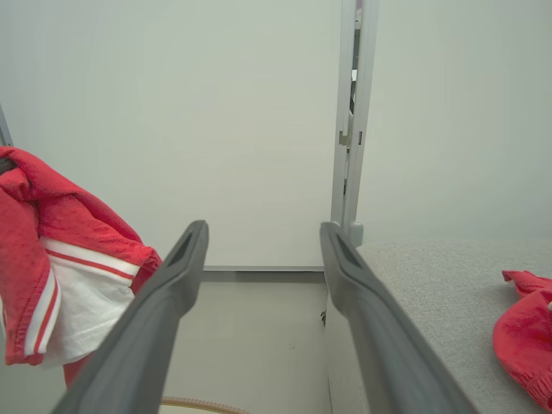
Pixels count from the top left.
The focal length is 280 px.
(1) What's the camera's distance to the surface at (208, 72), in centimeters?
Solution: 71.1 centimeters
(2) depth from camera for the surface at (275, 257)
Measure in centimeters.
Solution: 91.2 centimeters
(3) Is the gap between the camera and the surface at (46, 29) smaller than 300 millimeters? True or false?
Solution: False
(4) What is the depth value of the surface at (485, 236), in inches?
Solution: 33.9 inches
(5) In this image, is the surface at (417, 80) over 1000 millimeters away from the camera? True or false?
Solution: False
